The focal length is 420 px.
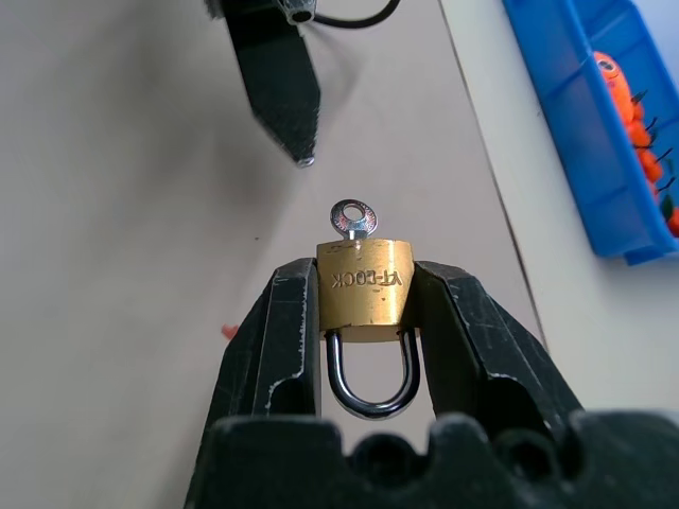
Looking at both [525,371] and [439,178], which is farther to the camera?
[439,178]

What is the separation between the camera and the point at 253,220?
0.657 feet

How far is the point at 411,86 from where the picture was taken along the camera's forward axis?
0.315 metres

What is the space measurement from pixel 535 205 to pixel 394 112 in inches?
5.66

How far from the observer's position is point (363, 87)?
0.283 metres

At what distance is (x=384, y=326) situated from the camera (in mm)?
91

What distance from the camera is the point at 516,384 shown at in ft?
0.203

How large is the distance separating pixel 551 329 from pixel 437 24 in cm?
27.7

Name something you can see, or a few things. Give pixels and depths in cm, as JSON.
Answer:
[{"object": "brass padlock", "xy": [364, 283], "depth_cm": 9.3}, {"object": "key", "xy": [352, 221], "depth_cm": 10.7}]

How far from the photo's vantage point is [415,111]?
0.996 feet

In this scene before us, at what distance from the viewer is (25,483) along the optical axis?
4.78 inches

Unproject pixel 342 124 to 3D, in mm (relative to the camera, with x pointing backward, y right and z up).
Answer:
(-257, 2, 76)

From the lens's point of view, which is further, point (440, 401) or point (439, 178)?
point (439, 178)

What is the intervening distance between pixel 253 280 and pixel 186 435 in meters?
0.068

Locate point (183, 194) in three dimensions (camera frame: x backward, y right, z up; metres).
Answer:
(-0.186, -0.069, 0.024)

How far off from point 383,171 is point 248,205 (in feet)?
0.311

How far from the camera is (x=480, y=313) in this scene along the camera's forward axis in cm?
7.3

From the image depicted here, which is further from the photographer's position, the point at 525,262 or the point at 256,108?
the point at 525,262
